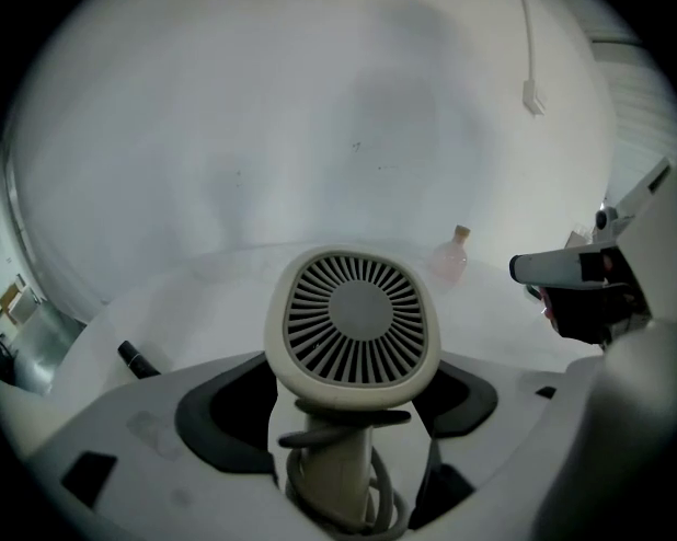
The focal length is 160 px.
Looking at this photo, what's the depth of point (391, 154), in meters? 0.294 m
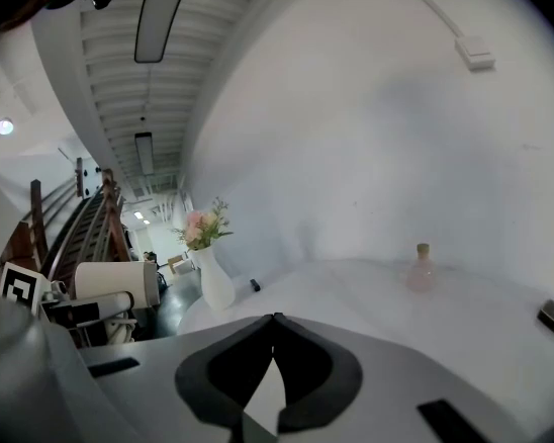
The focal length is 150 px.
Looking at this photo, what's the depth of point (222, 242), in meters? 1.640 m
